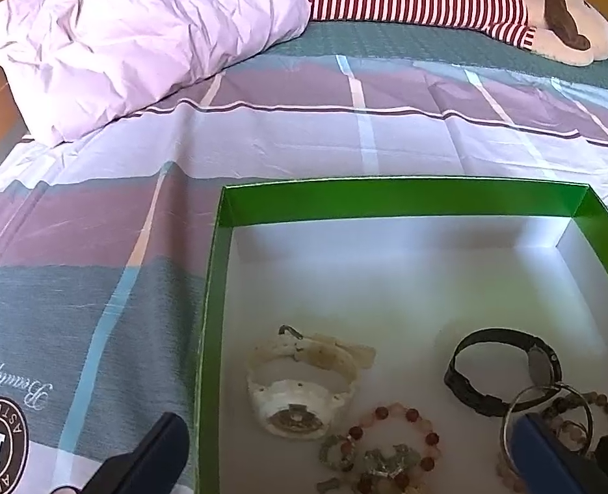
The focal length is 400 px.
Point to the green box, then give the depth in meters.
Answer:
(212, 304), 0.198 meters

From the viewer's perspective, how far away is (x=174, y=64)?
50.3 centimetres

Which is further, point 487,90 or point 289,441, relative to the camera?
point 487,90

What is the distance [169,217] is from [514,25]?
2.866 ft

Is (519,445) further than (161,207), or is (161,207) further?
(161,207)

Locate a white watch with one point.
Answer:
(300, 387)

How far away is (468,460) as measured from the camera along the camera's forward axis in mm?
188

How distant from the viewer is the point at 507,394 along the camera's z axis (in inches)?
8.42

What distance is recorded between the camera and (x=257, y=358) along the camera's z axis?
21.5 centimetres

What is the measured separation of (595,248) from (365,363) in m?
0.199

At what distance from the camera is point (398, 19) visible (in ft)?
2.629

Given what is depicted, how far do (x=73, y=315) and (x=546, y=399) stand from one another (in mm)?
341

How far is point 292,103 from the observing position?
48.8 cm

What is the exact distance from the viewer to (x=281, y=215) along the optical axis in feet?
0.875

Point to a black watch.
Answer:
(505, 366)

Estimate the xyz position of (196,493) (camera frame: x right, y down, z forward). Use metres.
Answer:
(-0.043, 0.090, 0.125)

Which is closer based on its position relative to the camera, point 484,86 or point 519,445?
point 519,445

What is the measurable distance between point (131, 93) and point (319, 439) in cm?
48.9

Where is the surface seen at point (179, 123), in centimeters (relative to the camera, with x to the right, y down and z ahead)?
(-15.1, -15.2, 45.4)

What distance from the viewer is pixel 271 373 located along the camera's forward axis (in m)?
0.216

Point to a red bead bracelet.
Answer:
(401, 436)
